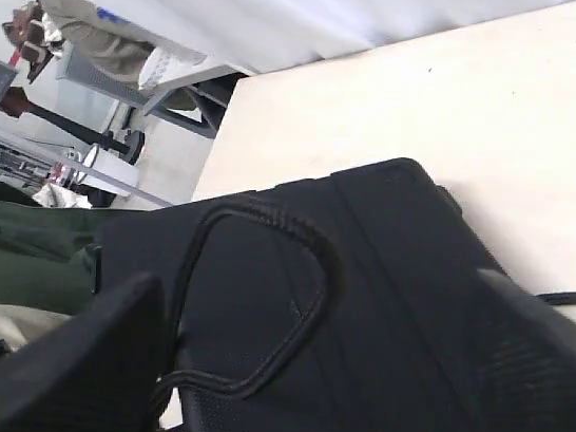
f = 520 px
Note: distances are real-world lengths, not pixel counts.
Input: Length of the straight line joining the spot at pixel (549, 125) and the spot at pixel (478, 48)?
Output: Approx. 4.0 inches.
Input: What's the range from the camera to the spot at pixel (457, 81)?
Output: Approx. 15.7 inches.
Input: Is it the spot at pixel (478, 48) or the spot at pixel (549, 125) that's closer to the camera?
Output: The spot at pixel (549, 125).
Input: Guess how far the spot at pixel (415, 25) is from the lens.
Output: Approx. 17.6 inches.
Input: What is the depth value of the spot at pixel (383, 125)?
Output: Approx. 17.5 inches.
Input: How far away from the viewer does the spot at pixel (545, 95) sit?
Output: Approx. 13.2 inches.
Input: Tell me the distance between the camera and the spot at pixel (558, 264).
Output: Approx. 11.5 inches.
